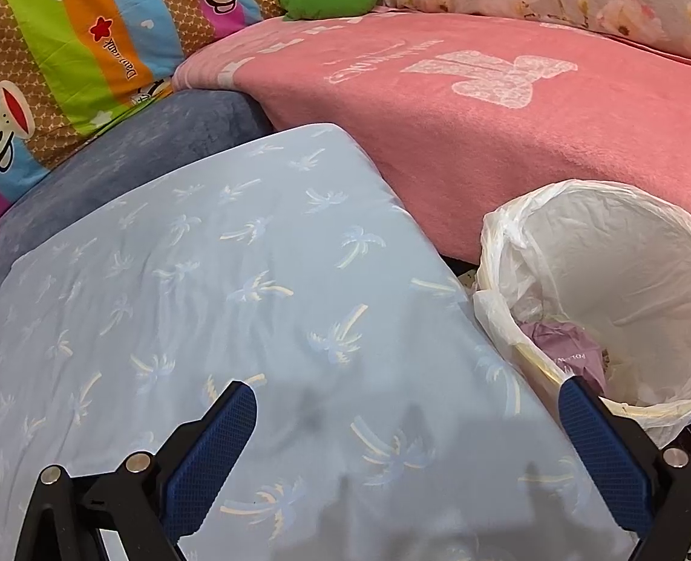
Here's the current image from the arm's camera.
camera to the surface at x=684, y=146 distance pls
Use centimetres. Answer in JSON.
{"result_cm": 28.5}
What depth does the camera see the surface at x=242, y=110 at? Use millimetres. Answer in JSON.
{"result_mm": 753}
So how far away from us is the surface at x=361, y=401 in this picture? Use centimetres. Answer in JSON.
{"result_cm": 22.6}
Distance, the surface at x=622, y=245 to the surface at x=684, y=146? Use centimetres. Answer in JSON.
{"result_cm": 16.7}
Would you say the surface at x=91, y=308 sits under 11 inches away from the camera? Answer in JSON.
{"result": false}
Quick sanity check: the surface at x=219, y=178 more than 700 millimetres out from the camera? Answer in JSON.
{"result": false}
